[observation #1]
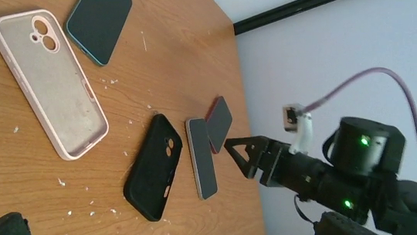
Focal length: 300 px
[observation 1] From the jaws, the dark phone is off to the left as seen in the photo.
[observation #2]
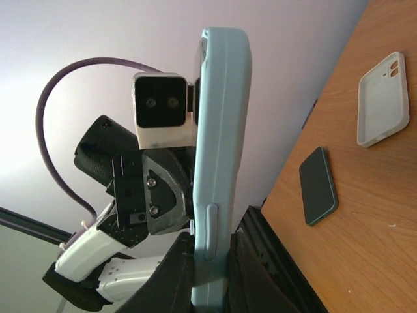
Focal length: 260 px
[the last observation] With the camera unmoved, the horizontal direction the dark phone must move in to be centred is left.
